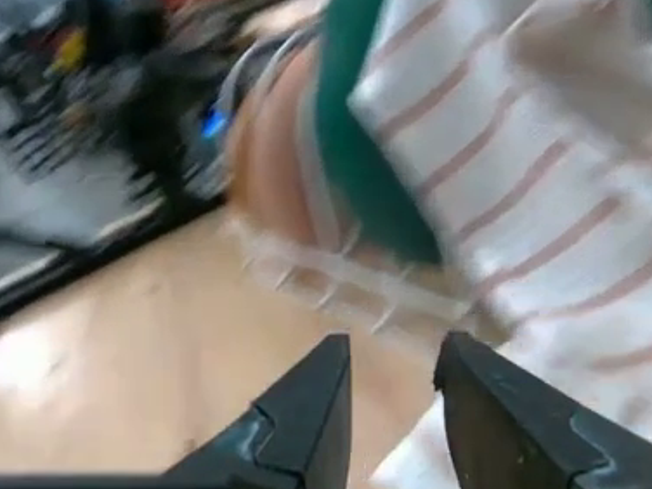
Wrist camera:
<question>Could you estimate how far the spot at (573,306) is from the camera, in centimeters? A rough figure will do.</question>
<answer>25 centimeters.</answer>
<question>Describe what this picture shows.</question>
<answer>A blurry view past a robot gripper shows a striped cloth beside a clear rack holding peach and green items on a light wooden-looking surface, with clutter in the background.</answer>
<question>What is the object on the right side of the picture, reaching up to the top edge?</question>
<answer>It is a white cloth with pinkish-brown stripes.</answer>
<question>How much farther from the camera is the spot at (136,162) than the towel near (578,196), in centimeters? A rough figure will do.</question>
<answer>48 centimeters.</answer>
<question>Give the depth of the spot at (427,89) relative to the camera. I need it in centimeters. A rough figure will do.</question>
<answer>28 centimeters.</answer>
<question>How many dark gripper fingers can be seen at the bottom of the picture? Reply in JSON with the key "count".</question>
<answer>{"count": 2}</answer>
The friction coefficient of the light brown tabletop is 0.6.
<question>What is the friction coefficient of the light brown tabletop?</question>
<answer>The friction coefficient of the tabletop is 0.6.</answer>
